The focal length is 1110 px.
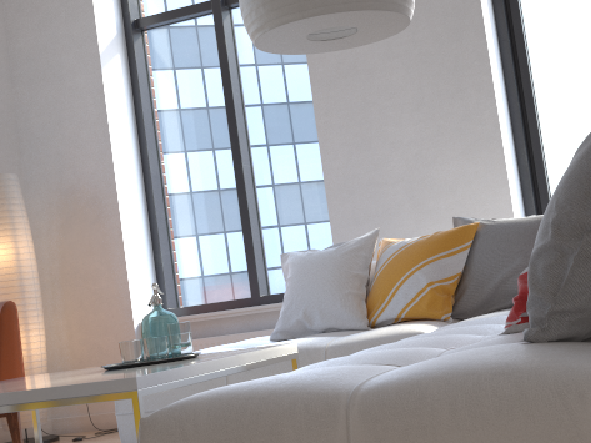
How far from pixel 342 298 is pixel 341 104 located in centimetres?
164

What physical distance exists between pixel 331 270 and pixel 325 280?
55 millimetres

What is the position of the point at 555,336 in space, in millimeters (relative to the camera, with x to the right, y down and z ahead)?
(471, 209, 2013)

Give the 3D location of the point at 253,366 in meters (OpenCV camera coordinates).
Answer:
(-0.13, 0.45, 3.41)

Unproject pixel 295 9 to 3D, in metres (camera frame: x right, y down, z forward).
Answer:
(0.00, -0.67, 3.51)

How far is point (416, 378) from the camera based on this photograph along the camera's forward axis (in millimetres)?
1852

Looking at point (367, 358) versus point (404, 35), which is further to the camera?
point (404, 35)

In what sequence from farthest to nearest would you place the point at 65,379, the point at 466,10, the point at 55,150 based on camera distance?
the point at 55,150
the point at 466,10
the point at 65,379

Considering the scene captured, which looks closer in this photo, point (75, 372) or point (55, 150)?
point (75, 372)

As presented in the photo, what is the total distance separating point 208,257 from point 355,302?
2.28 meters

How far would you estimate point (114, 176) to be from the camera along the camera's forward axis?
6595mm

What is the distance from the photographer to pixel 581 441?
5.54 feet

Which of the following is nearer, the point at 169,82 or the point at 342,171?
the point at 342,171

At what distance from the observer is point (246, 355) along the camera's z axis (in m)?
3.38

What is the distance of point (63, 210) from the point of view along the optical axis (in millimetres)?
6720

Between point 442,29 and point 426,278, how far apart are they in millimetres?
1820

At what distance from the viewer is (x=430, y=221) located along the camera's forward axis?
5.88m

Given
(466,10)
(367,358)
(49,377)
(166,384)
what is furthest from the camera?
(466,10)

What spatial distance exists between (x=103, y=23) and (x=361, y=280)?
9.24 feet

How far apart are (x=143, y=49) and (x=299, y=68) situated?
1.08 meters

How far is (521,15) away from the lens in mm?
6184

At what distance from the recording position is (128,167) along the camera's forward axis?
6.75 m

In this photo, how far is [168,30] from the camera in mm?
7007
